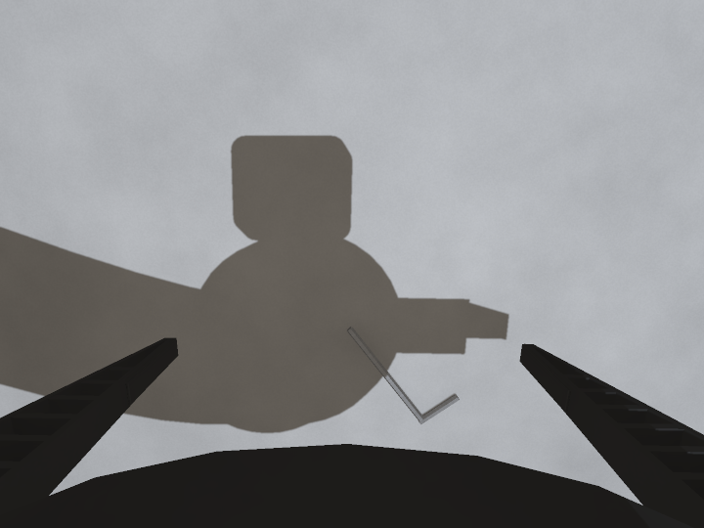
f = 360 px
camera range to the hex key at x=395, y=384:
17 cm
point x=165, y=77 distance from viewpoint:
15 cm
camera range to point x=602, y=232:
16 cm
point x=192, y=29 depth (from camera):
14 cm
depth reading for point x=398, y=224:
16 cm
